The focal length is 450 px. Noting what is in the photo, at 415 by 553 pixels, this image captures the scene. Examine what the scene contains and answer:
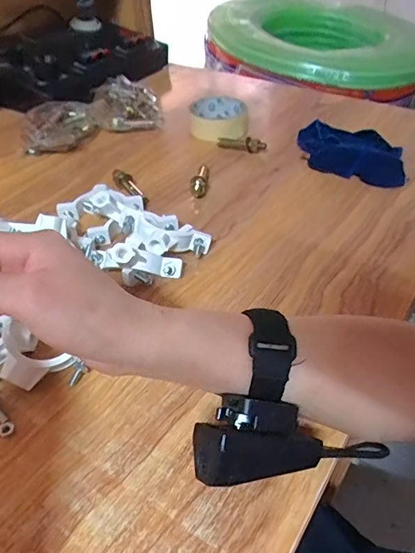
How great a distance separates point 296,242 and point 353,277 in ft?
0.243

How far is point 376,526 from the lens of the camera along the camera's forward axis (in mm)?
992

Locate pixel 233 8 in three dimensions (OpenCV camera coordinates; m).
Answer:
(0.061, -0.627, 1.067)

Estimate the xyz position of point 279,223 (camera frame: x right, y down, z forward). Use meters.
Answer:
(0.077, -0.057, 0.482)

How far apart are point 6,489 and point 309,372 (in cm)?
19.5

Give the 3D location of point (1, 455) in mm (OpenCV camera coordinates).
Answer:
(-132, 114, 288)

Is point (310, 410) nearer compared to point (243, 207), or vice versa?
point (310, 410)

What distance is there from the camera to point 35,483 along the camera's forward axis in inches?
10.81

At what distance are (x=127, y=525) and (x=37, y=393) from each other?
115mm

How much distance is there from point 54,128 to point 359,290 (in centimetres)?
46.0

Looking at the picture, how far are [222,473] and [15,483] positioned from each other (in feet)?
0.436

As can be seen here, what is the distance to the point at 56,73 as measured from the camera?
2.330 ft

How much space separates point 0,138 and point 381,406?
2.037ft

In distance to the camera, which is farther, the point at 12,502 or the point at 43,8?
the point at 43,8

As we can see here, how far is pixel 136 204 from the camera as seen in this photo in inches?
19.11

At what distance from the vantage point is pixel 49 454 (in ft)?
0.946

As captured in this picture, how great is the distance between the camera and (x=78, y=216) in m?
0.486

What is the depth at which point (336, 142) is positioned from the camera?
1.832 feet

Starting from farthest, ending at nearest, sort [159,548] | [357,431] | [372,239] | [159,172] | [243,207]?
1. [159,172]
2. [243,207]
3. [372,239]
4. [357,431]
5. [159,548]

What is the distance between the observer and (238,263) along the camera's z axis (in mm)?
427

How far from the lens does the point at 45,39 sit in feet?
2.939

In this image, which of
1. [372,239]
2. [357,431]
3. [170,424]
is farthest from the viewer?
[372,239]

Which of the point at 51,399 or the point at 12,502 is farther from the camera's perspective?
the point at 51,399
